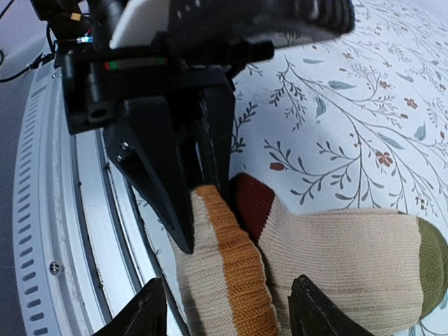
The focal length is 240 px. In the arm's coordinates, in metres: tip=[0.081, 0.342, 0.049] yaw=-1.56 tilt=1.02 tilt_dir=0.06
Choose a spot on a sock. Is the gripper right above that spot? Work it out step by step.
Sock: pixel (221, 279)
Where the gripper would land: (228, 288)
Error right in the picture ≈ -0.003 m
Error up in the picture ≈ 0.004 m
Picture right, in the arm's axes = (cos(yaw), sin(yaw)) = (cos(-1.56), sin(-1.56)) = (0.011, -1.000)
Picture up, in the arm's axes = (-sin(yaw), cos(yaw)) = (1.000, 0.011)
Move = error right × picture right + error up × picture up = -0.003 × (0.011, -1.000) + 0.004 × (1.000, 0.011) = (0.004, 0.003) m
Target = tip + move = (0.081, 0.342) + (0.004, 0.003) = (0.085, 0.345) m
Distance to move = √(0.004² + 0.003²) = 0.005 m
Lined up (within 0.02 m)? 0.005 < 0.02, so yes
